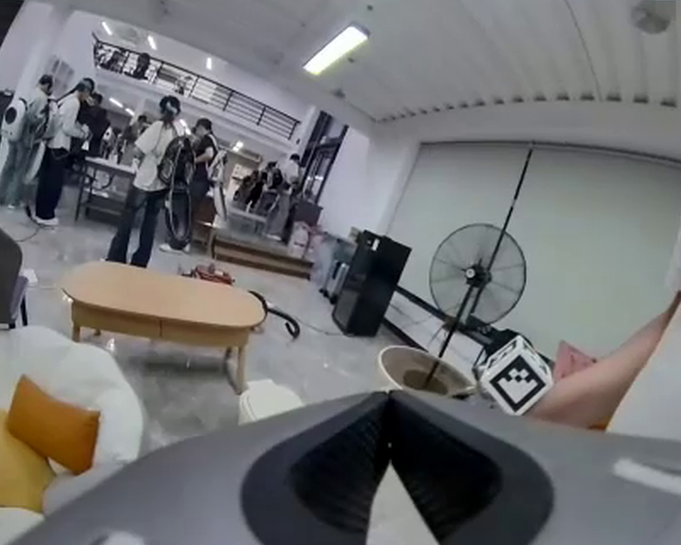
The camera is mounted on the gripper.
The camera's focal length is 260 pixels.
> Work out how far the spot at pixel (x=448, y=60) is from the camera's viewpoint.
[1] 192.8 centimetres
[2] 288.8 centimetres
1
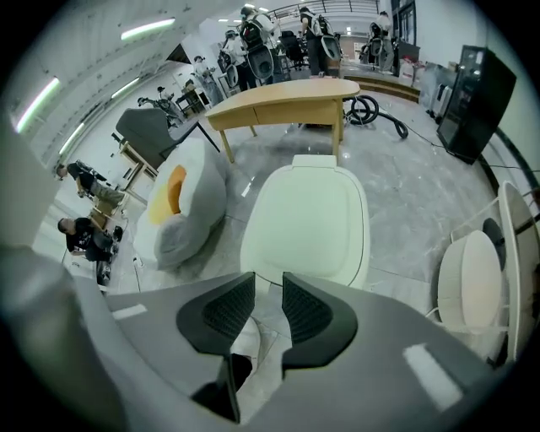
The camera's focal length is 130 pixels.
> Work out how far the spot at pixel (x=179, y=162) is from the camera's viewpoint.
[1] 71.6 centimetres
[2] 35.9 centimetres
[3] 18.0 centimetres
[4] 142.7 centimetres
1
